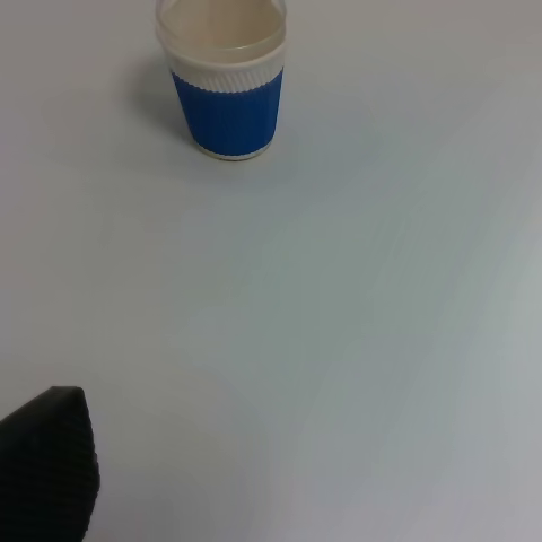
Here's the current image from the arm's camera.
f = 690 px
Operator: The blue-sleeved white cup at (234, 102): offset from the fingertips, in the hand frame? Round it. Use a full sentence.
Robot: In gripper coordinates, the offset from the fingertips to the blue-sleeved white cup at (234, 102) is 2in to the left, 1in up and 10in forward.
